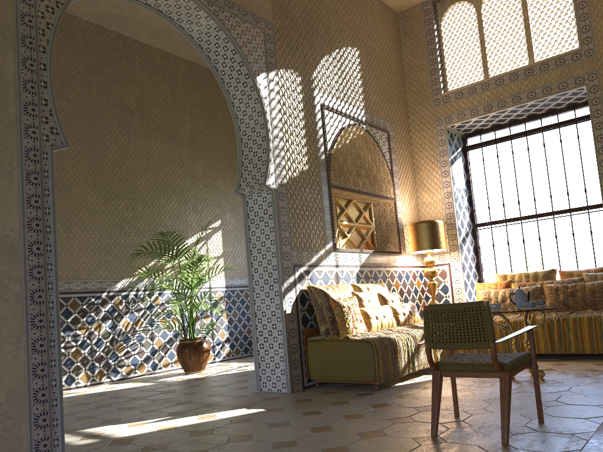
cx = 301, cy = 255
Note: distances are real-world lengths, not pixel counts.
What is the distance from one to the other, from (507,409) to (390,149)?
7628mm

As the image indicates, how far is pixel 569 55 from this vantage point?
1005 cm

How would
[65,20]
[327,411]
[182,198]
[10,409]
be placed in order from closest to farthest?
[10,409] → [327,411] → [65,20] → [182,198]

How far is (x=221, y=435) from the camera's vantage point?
5.52 m

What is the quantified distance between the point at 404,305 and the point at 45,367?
242 inches

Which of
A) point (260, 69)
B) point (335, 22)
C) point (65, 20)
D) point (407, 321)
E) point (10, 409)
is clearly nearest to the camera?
point (10, 409)

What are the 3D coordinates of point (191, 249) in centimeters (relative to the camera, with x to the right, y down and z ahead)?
(-266, -14, 1258)

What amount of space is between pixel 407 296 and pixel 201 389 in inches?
185

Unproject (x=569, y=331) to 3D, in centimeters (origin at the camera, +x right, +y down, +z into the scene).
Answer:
(448, 127, 873)

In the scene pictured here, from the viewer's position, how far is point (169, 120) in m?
13.1

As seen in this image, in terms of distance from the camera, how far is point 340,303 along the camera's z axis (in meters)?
7.91

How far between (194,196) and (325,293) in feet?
21.4

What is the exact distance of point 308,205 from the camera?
8.69 m

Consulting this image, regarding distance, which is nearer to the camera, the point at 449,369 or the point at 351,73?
the point at 449,369

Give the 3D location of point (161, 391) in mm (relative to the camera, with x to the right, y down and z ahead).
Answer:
(-2435, 2379, 9078)

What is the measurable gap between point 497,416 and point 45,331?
15.1ft

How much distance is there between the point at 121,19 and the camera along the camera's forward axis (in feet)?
38.3

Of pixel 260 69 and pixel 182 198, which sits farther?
pixel 182 198

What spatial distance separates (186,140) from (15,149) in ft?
28.1

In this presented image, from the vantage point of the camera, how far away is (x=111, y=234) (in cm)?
1147

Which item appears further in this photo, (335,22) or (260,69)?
(335,22)

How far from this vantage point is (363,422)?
5.57m

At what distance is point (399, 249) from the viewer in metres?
11.0
